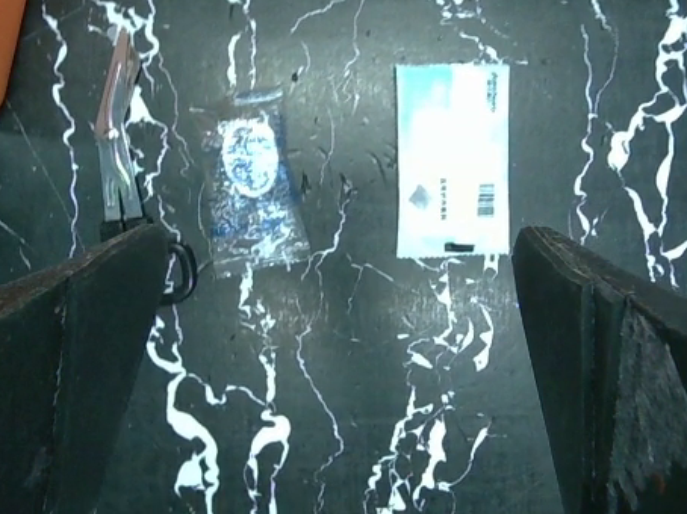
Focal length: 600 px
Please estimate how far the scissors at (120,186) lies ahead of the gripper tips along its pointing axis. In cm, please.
About 10.8 centimetres
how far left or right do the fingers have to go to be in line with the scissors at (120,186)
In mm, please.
Left by 120 millimetres
